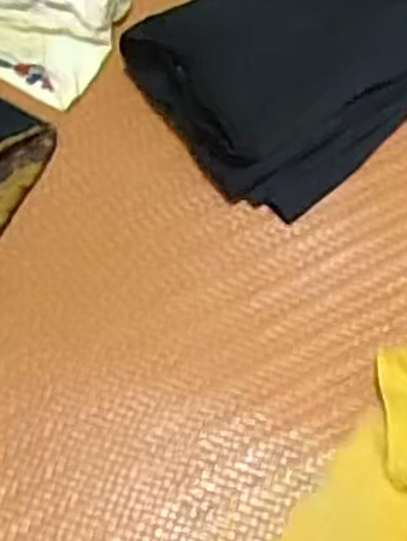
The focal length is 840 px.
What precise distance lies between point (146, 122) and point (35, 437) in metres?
0.260

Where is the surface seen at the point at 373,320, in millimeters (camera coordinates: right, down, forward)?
(126, 37, 612)

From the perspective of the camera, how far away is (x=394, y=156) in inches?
25.86

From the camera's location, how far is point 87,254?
0.640 meters

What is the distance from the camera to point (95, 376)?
0.595 meters

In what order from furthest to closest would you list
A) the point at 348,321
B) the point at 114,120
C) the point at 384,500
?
the point at 114,120
the point at 348,321
the point at 384,500

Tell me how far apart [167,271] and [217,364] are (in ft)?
0.273

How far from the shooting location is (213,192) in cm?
64.8

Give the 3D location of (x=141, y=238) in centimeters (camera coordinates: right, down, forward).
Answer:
(-4.6, -2.4, 64.4)

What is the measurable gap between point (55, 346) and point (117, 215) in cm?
11.4

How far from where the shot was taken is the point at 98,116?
2.234 ft

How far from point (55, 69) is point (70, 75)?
0.014 m

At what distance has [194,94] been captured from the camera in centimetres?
62.0

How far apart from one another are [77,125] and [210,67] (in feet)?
0.410

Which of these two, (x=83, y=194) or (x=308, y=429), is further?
(x=83, y=194)

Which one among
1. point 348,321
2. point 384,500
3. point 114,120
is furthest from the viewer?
point 114,120

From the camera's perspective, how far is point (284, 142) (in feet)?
2.070

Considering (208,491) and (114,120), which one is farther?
(114,120)

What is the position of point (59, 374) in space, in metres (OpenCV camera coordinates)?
(-0.100, 0.073, 0.597)

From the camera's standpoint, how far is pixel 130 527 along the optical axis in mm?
555

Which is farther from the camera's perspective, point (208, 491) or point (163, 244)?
point (163, 244)

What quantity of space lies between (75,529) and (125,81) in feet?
1.142

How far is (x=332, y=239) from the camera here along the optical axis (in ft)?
2.090
